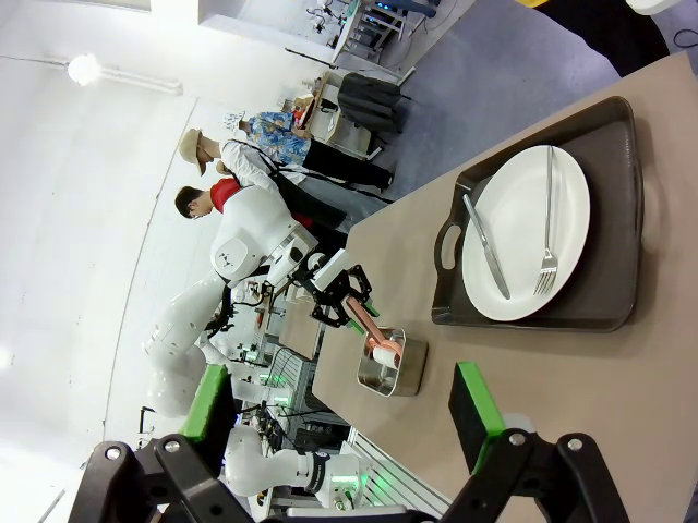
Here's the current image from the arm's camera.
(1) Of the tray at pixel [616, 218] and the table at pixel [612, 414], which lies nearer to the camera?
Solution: Going with the table.
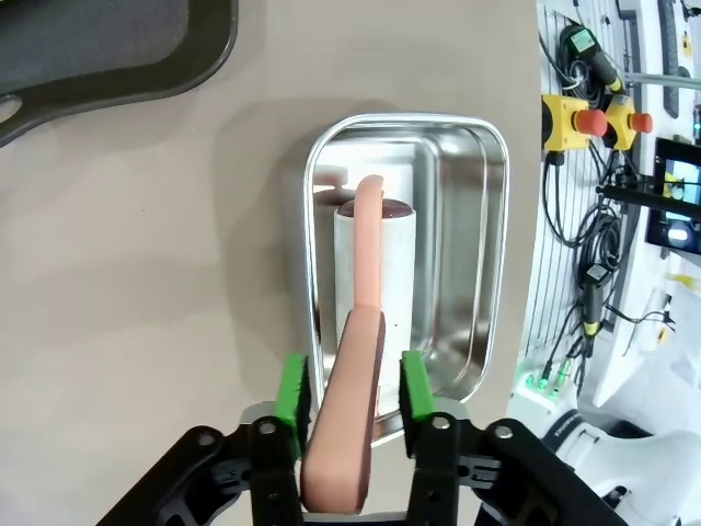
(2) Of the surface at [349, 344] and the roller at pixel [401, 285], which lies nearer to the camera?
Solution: Going with the surface at [349, 344].
